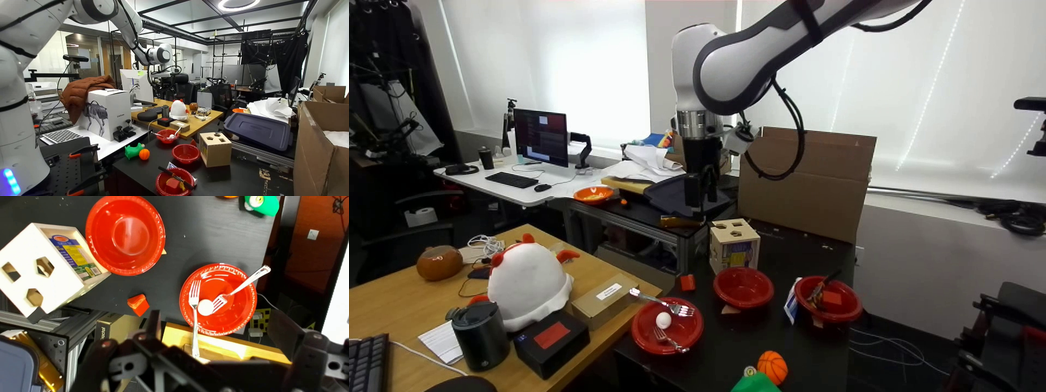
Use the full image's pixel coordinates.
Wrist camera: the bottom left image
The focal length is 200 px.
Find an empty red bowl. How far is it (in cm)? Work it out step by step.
Position in the image: (128, 233)
Edge pixels: (85, 235), (165, 235)
Apparent size = 165 - 85 = 80 px
Physical size ≈ 17.5 cm
Distance = focal length · physical size / apparent size = 200 · 17.5 / 80 = 43.8 cm
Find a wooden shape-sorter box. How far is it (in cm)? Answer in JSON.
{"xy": [57, 266], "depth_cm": 36.4}
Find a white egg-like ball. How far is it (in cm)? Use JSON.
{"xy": [205, 307], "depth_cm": 49.4}
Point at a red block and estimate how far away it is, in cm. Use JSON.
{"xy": [138, 305], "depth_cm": 48.7}
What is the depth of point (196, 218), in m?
0.465
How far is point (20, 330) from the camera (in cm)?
45.8
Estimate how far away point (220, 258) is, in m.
0.485
